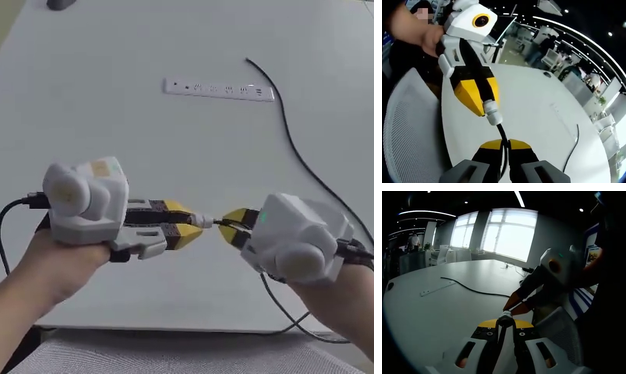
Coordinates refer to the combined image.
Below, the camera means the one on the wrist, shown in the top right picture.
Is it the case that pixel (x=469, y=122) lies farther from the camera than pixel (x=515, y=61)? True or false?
false
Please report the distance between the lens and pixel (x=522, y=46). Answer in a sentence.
The scene depth at pixel (x=522, y=46) is 4.08 metres.
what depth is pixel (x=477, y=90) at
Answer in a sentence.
The estimated depth of pixel (x=477, y=90) from the camera is 0.11 metres.
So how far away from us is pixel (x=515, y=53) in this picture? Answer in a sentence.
Pixel (x=515, y=53) has a depth from the camera of 3.88 metres.
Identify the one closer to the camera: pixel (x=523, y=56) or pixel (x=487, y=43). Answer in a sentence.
Of pixel (x=523, y=56) and pixel (x=487, y=43), the lower depth value goes to pixel (x=487, y=43).
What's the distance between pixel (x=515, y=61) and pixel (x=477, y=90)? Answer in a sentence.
From pixel (x=515, y=61) to pixel (x=477, y=90) it is 3.20 metres.
